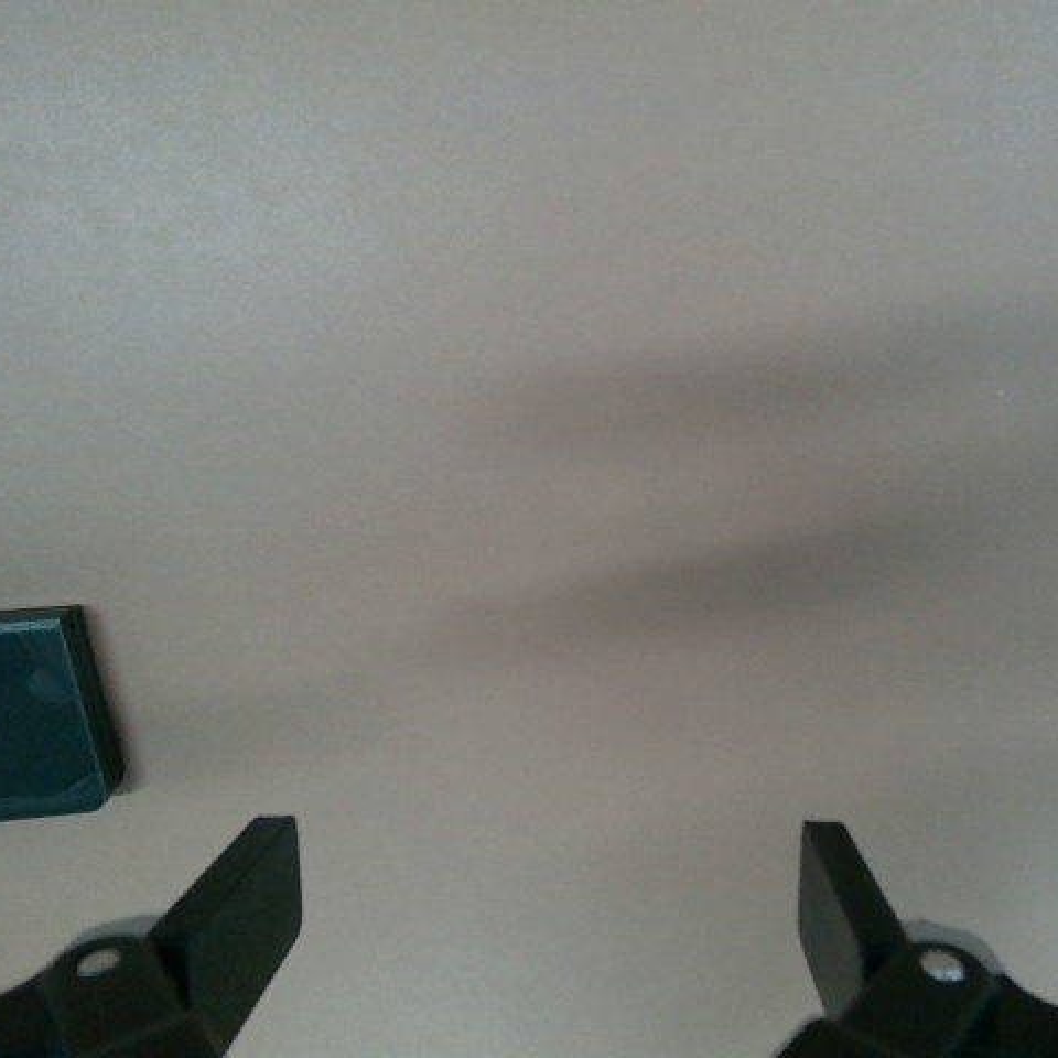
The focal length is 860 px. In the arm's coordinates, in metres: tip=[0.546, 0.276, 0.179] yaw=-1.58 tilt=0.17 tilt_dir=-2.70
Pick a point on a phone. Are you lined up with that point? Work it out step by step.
Phone: pixel (1, 715)
Where the gripper would land: (546, 560)
Offset right in the picture ~ -0.211 m
Offset up in the picture ~ -0.049 m
Picture right, in the arm's axes = (cos(yaw), sin(yaw)) = (cos(-1.58), sin(-1.58)) = (-0.009, -1.000)
Picture up, in the arm's axes = (-sin(yaw), cos(yaw)) = (1.000, -0.009)
Move = offset right * picture right + offset up * picture up = -0.211 * (-0.009, -1.000) + (-0.049) * (1.000, -0.009) = (-0.047, 0.211) m
New position = tip + move = (0.546, 0.276) + (-0.047, 0.211) = (0.499, 0.487) m
Length of the move = sqrt((-0.047)**2 + 0.211**2) = 0.216 m
Lined up (within 0.02 m)? 0.216 >= 0.02, so no
